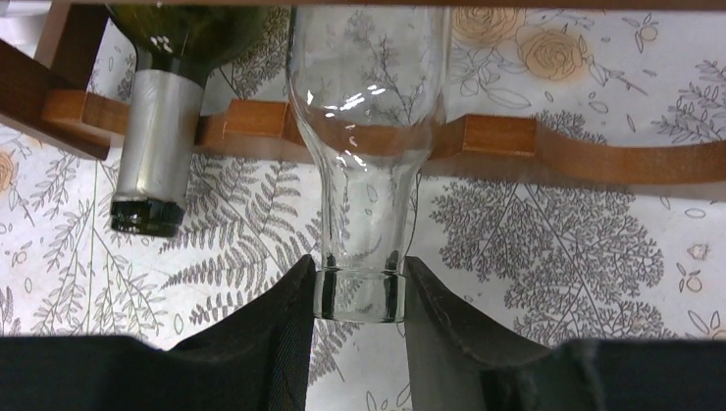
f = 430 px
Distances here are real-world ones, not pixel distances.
The distance of pixel (46, 319) from pixel (352, 244) is about 7.2 in.
Pixel (370, 382) appears at a camera distance of 7.0 in.
The estimated depth of pixel (352, 244) from the camera is 5.1 in.
Pixel (81, 123) is at a depth of 7.4 in.
Measured from the camera, pixel (364, 105) is 5.0 in away.
The depth at pixel (46, 319) is 8.3 in.
The z-distance from the camera to pixel (123, 170) is 6.8 in.
